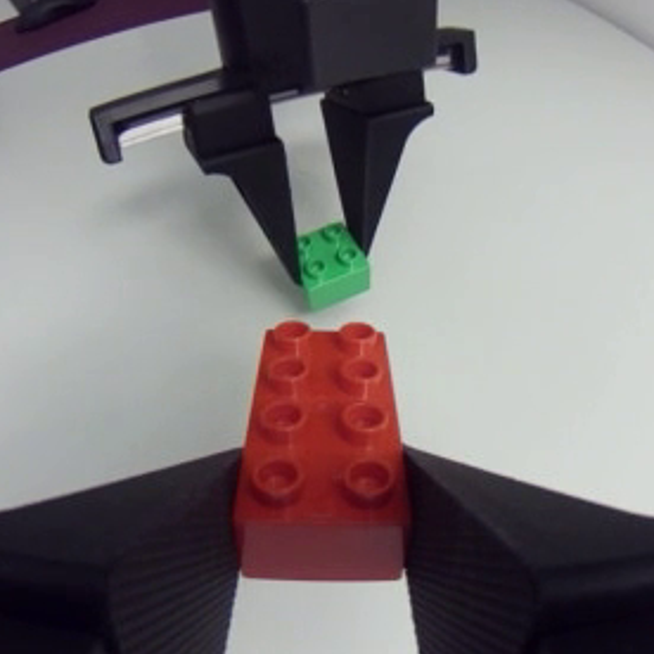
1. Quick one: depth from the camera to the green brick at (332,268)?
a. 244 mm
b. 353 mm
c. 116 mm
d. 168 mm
a
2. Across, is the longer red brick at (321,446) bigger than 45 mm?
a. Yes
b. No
b
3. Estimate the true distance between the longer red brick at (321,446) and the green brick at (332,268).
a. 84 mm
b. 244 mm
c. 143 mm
c
